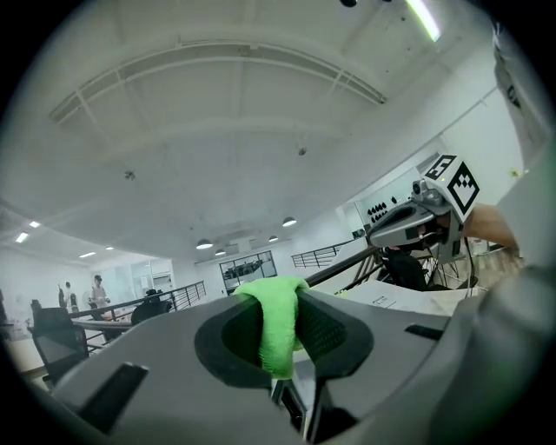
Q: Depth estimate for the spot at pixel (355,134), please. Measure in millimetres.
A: 2794 millimetres.
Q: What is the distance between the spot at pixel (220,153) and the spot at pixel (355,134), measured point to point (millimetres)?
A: 3406 millimetres.
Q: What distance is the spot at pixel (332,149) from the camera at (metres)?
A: 3.184 metres.
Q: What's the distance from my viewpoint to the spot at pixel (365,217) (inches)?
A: 190.1 inches.
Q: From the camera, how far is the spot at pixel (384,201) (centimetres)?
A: 408.2 centimetres.
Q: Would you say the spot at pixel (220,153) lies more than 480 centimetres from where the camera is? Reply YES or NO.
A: NO.
